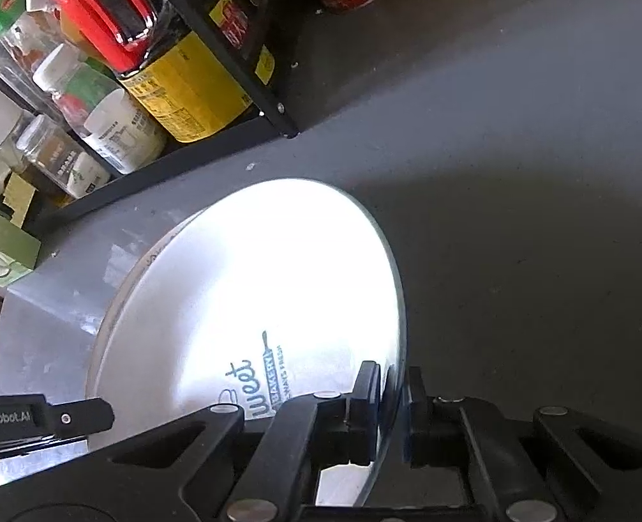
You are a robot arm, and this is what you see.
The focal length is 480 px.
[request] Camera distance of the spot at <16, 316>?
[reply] 43.3 centimeters.
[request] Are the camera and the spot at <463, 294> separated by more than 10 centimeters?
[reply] Yep.
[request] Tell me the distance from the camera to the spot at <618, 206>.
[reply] 19.0 centimeters.
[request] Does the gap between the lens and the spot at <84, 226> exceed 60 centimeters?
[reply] Nope.
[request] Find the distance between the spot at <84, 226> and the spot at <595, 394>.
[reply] 43.8 centimeters.
